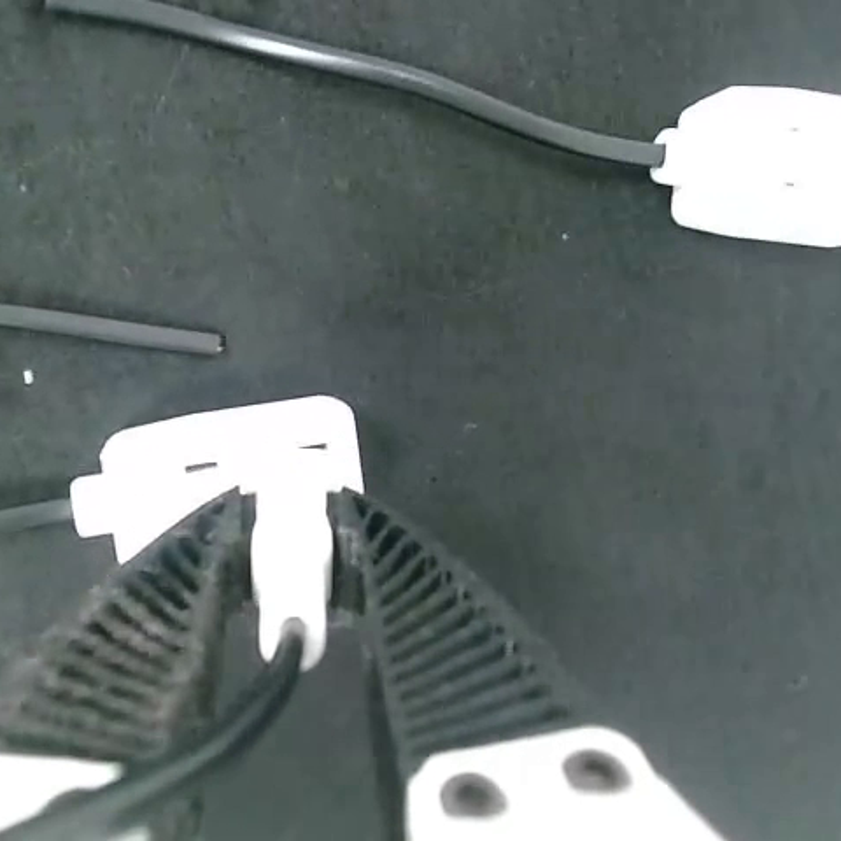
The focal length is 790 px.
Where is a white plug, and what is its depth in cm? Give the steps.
Location: (777, 165)
Edge pixels: (780, 240), (797, 90)
Size in pixels = √((797 − 780)² + (240 − 90)²) = 151 px
Real size ≈ 3.4 cm
Distance from the camera = focal length × real size / size in pixels = 790 × 3.4 / 151 = 17.8 cm
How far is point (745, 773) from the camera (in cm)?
21.3
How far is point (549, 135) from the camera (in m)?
0.174
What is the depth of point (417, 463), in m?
0.181
